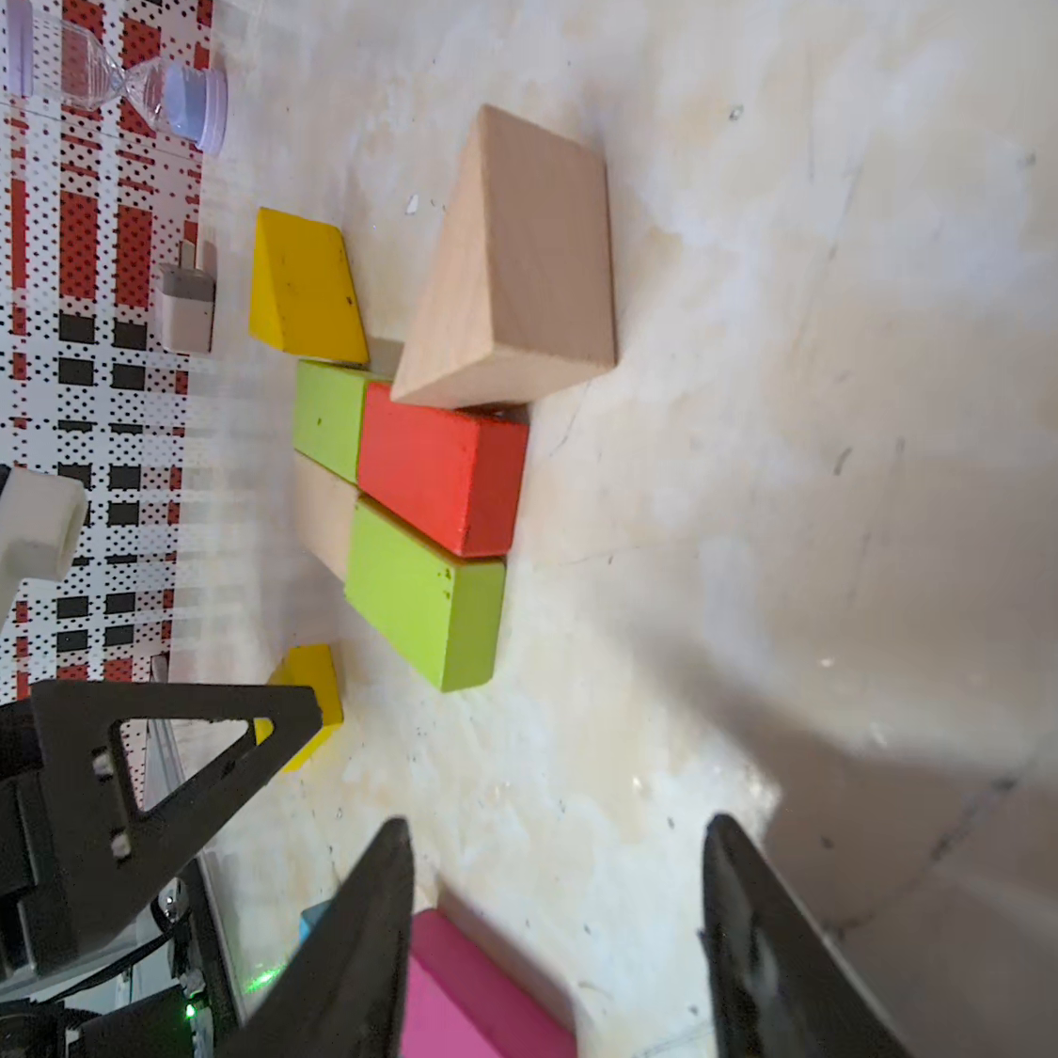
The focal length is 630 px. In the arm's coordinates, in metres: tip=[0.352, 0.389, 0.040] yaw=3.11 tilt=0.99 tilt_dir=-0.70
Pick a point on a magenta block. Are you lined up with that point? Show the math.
Magenta block: at (474, 1023)
Going straight down, the gripper lands at: (669, 814)
Error right in the image ~ -0.043 m
Error up in the image ~ -0.050 m
Image right, in the arm's axes = (cos(yaw), sin(yaw)) = (cos(3.11), sin(3.11)) = (-1.000, 0.032)
Image up, in the arm's axes = (-sin(yaw), cos(yaw)) = (-0.032, -1.000)
Move = error right * image right + error up * image up = -0.043 * (-1.000, 0.032) + (-0.050) * (-0.032, -1.000) = (0.045, 0.049) m
Target = tip + move = (0.352, 0.389) + (0.045, 0.049) = (0.397, 0.438) m
Distance to move = sqrt(0.045**2 + 0.049**2) = 0.067 m
Lined up (within 0.02 m)? 0.067 >= 0.02, so no
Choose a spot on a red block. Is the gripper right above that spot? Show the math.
Red block: at (436, 459)
Going straight down, the gripper lands at: (669, 814)
Error right in the image ~ -0.054 m
Error up in the image ~ 0.064 m
Image right, in the arm's axes = (cos(yaw), sin(yaw)) = (cos(3.11), sin(3.11)) = (-1.000, 0.032)
Image up, in the arm's axes = (-sin(yaw), cos(yaw)) = (-0.032, -1.000)
Move = error right * image right + error up * image up = -0.054 * (-1.000, 0.032) + 0.064 * (-0.032, -1.000) = (0.052, -0.066) m
Target = tip + move = (0.352, 0.389) + (0.052, -0.066) = (0.404, 0.323) m
Distance to move = sqrt(0.052**2 + (-0.066)**2) = 0.084 m
Lined up (within 0.02 m)? 0.084 >= 0.02, so no
